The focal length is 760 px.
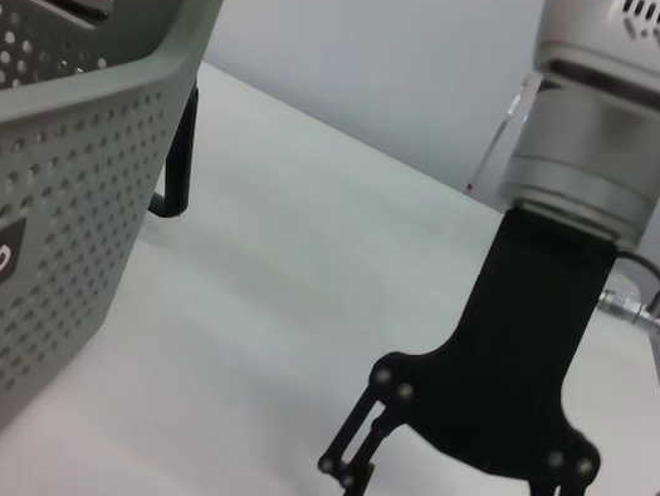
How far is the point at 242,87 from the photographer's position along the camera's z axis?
0.870 metres

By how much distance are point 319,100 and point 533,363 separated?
671 mm

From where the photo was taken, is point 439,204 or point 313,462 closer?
point 313,462

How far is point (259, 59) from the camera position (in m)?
0.897

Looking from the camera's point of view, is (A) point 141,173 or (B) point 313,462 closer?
(A) point 141,173

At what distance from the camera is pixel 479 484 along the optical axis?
39.8 centimetres

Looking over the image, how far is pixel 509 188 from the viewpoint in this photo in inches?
10.73

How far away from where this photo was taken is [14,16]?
370 millimetres

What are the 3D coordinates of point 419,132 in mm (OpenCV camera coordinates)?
(102, -132, 885)

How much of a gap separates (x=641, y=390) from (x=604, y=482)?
161 mm

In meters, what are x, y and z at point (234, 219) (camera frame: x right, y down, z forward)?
(-0.070, -0.021, 0.555)

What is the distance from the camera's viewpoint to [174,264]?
46.2cm

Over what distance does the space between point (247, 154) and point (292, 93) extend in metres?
0.240

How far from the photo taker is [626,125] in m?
0.252

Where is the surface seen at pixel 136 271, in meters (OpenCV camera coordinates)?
(-0.112, 0.013, 0.440)

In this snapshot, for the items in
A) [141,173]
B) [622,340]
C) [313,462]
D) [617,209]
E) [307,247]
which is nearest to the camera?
[617,209]

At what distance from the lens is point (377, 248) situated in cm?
61.8

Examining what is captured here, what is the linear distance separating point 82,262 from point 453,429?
14.9 cm

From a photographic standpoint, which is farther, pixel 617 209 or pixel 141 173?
pixel 141 173

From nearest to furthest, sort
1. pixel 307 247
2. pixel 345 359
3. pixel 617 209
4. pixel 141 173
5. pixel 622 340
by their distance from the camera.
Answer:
pixel 617 209 < pixel 141 173 < pixel 345 359 < pixel 307 247 < pixel 622 340

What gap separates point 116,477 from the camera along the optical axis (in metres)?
0.301

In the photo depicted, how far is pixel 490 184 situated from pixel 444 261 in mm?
263

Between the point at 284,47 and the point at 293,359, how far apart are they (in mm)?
546
